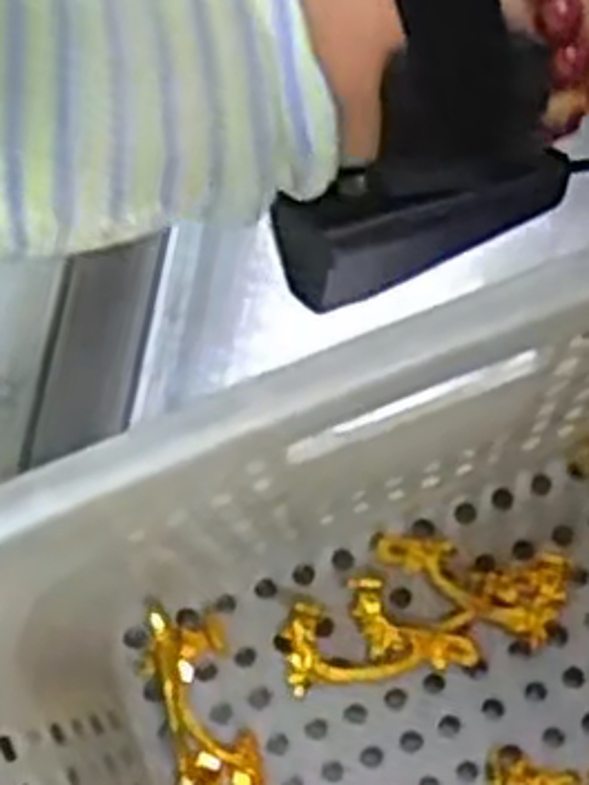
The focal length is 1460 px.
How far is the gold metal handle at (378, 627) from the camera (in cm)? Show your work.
Edges: (284, 665), (475, 638)
Real size: about 8.9 cm
Apparent size = sqrt((475 - 284)^2 + (665 - 638)^2) = 193 px
Distance from the camera = focal length * real size / apparent size = 1460 * 8.9 / 193 = 67.3 cm
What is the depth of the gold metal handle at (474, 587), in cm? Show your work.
Edges: (381, 538), (559, 622)
Real size: about 9.0 cm
Apparent size = sqrt((559 - 381)^2 + (622 - 538)^2) = 197 px
Distance from the camera = focal length * real size / apparent size = 1460 * 9.0 / 197 = 66.7 cm
